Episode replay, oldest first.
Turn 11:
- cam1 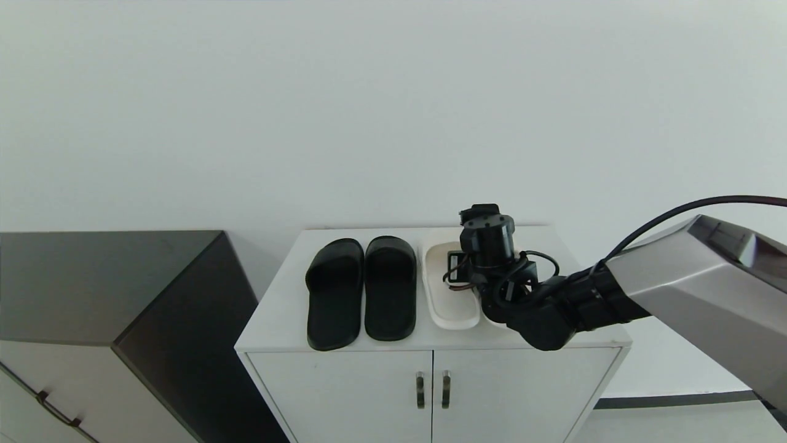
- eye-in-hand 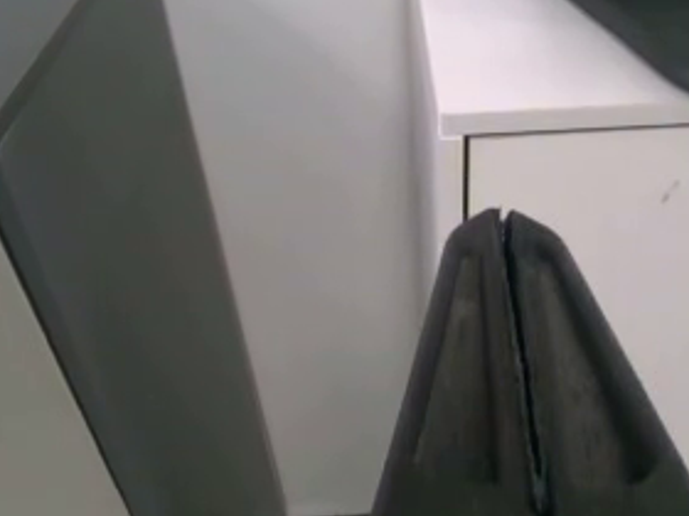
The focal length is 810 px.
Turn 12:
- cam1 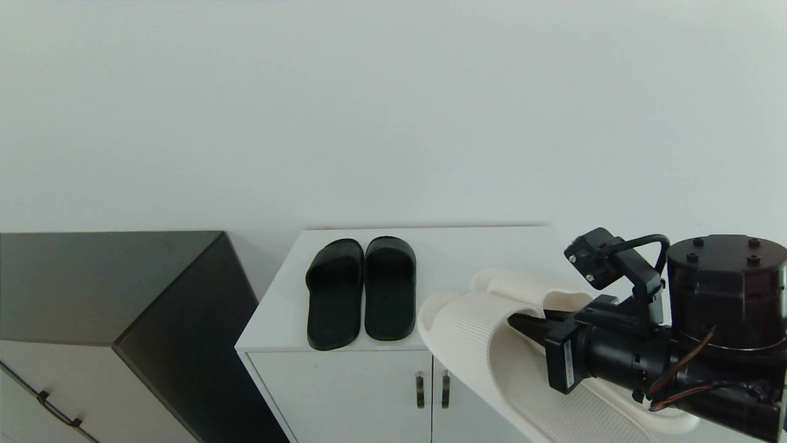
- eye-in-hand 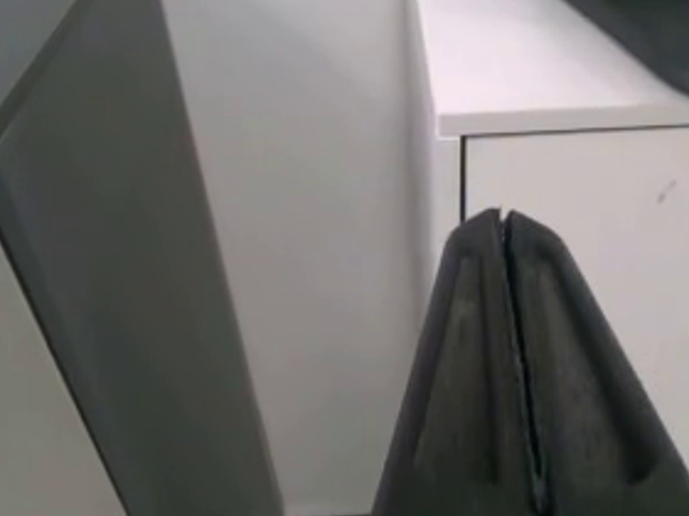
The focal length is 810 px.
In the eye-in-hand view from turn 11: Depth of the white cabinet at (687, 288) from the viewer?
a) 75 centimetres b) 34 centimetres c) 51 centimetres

b

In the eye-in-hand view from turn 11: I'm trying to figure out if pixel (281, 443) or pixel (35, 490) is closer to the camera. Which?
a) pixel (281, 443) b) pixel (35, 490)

b

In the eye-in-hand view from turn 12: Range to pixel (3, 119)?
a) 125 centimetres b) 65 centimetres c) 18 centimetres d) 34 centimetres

d

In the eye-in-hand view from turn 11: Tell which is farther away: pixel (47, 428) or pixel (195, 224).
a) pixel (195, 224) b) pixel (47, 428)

a

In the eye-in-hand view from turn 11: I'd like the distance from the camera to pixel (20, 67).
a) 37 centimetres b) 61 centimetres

a

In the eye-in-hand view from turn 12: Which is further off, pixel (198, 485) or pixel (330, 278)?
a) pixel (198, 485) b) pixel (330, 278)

b

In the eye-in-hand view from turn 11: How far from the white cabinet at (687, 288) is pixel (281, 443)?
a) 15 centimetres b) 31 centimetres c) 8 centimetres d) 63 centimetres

d

